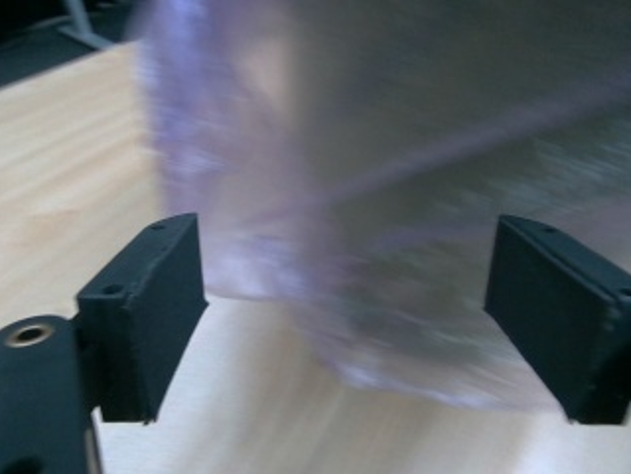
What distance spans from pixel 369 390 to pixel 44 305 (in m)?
0.174

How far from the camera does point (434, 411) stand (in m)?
0.196

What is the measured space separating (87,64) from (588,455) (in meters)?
0.480

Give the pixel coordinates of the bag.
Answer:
(338, 198)

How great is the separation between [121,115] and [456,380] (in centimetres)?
31.7

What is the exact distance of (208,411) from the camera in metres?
0.191

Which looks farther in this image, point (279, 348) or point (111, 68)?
point (111, 68)

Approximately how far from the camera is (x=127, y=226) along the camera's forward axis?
26.5 centimetres

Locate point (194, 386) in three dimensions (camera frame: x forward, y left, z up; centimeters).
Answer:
(19.9, 5.7, -6.9)

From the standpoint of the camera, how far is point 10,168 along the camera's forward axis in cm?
29.6

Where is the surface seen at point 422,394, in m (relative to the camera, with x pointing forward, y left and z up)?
(0.201, -0.050, -0.074)

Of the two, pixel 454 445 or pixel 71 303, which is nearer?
pixel 454 445

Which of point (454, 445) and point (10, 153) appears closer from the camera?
point (454, 445)

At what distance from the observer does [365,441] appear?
0.611 feet

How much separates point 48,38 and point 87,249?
81.02 inches

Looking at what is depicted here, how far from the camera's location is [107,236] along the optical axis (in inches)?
10.17

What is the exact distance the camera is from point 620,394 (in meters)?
0.072

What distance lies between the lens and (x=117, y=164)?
1.001 feet
